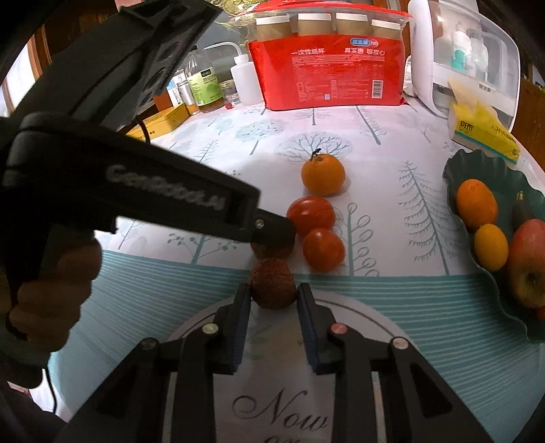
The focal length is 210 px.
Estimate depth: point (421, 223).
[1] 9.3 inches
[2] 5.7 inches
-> 2
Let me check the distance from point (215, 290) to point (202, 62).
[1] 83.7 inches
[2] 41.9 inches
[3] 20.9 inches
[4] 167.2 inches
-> 3
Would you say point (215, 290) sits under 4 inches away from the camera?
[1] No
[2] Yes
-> 1
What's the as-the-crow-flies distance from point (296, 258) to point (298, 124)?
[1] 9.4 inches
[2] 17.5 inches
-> 1
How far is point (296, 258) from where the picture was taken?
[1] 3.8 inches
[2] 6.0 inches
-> 2
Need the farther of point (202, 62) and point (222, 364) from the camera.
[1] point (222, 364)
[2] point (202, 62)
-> 2
